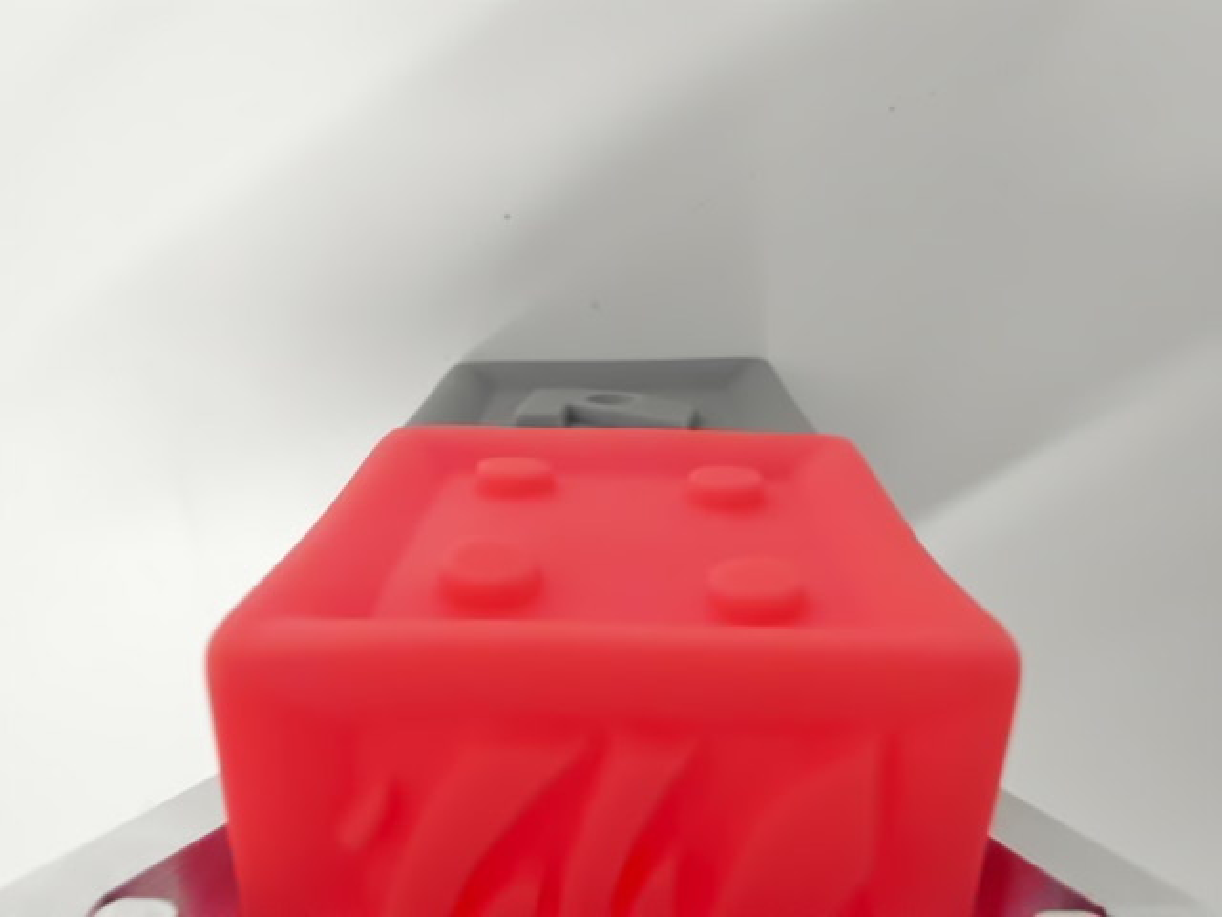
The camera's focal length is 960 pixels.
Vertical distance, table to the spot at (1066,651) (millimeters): 0
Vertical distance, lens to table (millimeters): 165
